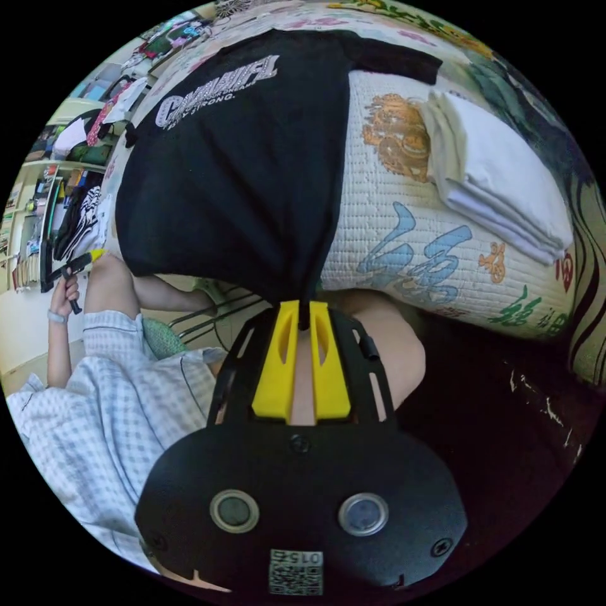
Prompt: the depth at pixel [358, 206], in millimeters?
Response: 161

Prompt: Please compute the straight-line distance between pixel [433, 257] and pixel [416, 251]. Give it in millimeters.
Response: 23

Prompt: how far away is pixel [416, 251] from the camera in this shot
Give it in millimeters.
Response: 161

